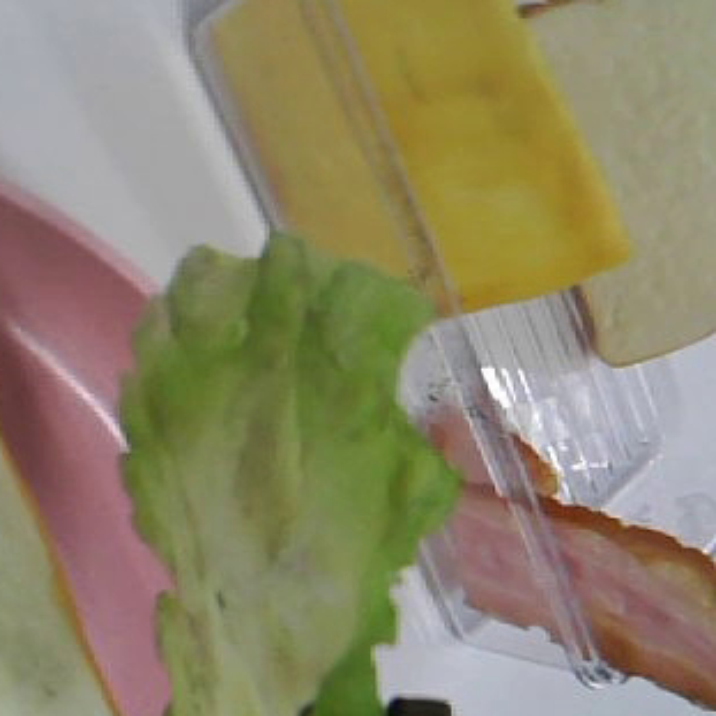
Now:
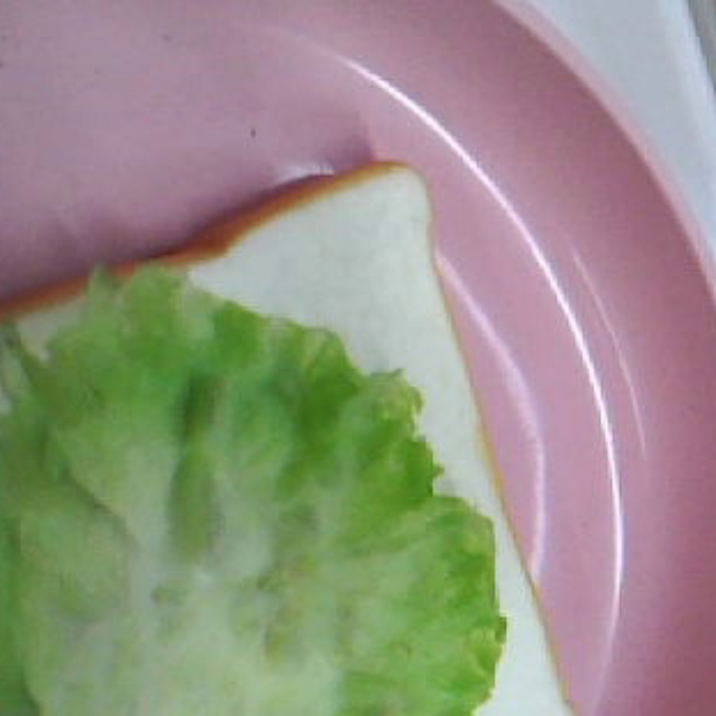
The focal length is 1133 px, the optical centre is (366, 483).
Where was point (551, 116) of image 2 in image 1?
[103, 301]
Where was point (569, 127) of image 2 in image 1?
[121, 311]
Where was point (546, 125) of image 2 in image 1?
[100, 309]
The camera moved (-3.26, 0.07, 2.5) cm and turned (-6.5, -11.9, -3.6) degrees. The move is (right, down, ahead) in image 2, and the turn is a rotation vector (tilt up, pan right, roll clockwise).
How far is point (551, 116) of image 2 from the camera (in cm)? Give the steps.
Same point in image 1: (103, 301)
Lens distortion: small
With the camera's turn undone = (103, 301) rotated by (6.5, 11.9, 3.6) degrees = (355, 163)
Shift in x = 355 - 551 = -196 px
Pixels from centre = 355 - 366 = -11 px
Depth = (focal length × move right - pixels from centre × move ahead) / shift = (1133 × (-3.26) - (-11) × 2.5) / (-196) = (-3693.58 - (-27.5)) / (-196) = -3666.08 / (-196) = 18.7 cm
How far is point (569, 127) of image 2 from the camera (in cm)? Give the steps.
Same point in image 1: (121, 311)
Lens distortion: small
With the camera's turn undone = (121, 311) rotated by (6.5, 11.9, 3.6) degrees = (372, 174)
Shift in x = 372 - 569 = -197 px
Pixels from centre = 372 - 366 = 6 px
Depth = (focal length × move right - pixels from centre × move ahead) / shift = (1133 × (-3.26) - 6 × 2.5) / (-197) = (-3693.58 - 15) / (-197) = -3708.58 / (-197) = 18.8 cm
